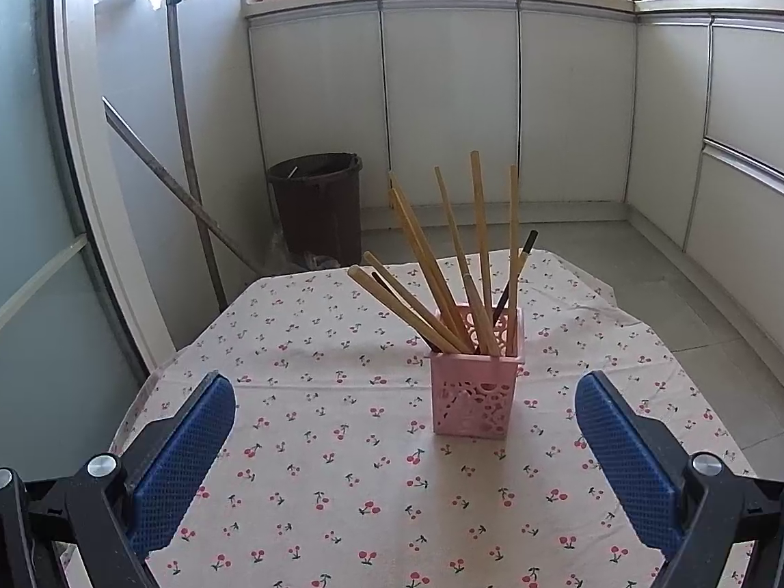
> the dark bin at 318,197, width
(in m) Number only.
0.218
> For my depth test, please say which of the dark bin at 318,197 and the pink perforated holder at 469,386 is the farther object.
dark bin
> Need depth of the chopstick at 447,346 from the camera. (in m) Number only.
0.313
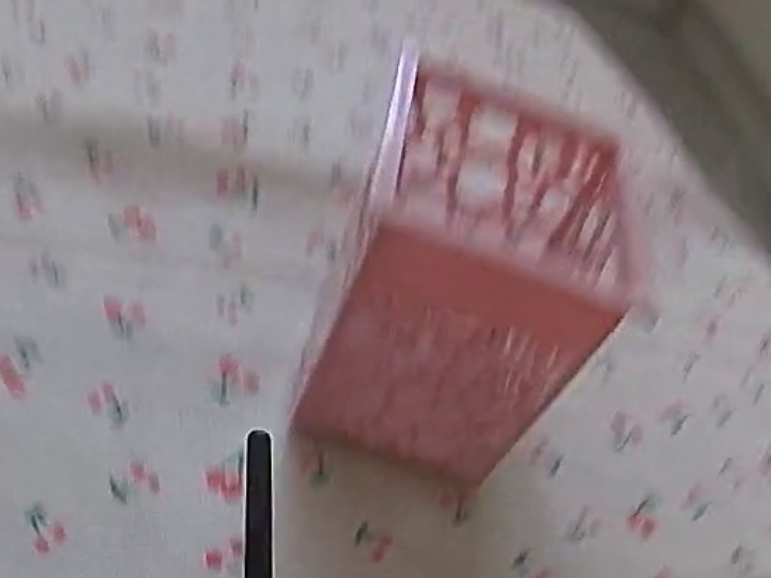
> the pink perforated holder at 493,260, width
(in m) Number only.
0.076
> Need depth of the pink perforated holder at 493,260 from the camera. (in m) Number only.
0.214
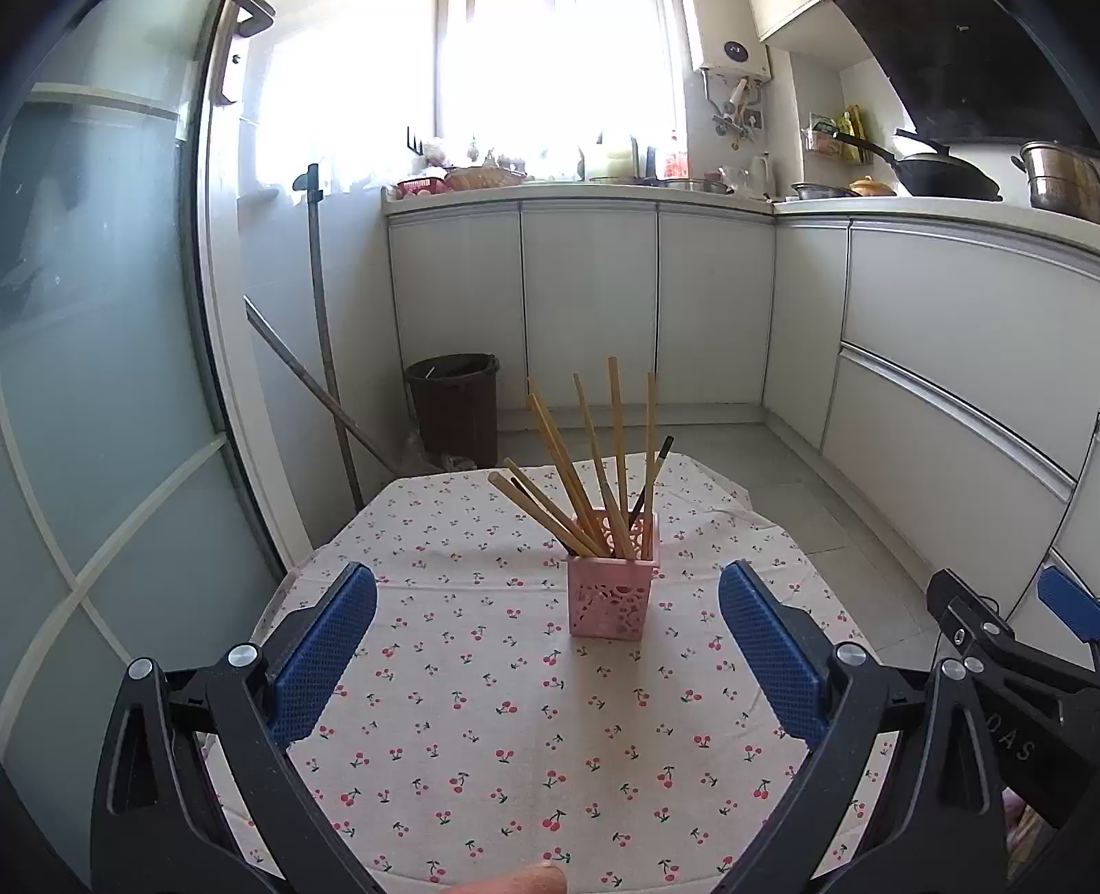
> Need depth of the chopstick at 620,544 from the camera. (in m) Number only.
0.356
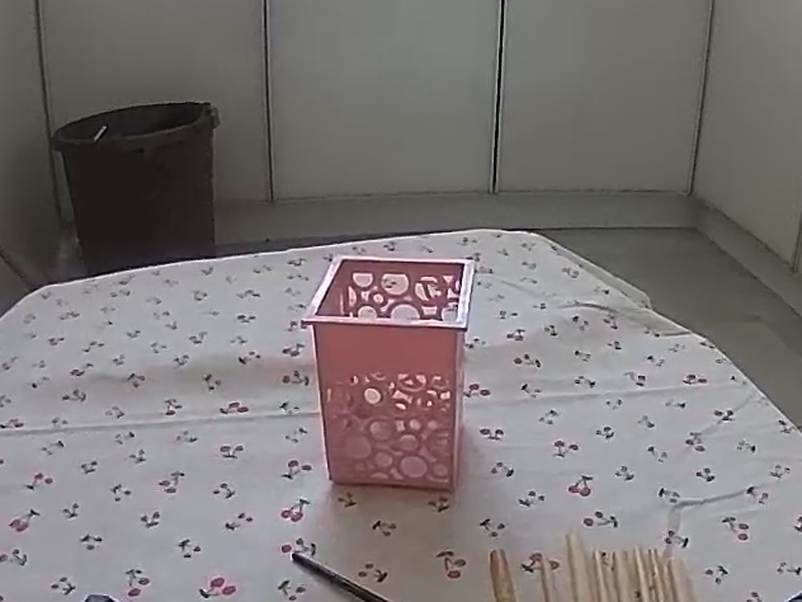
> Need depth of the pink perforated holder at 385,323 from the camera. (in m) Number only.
0.361
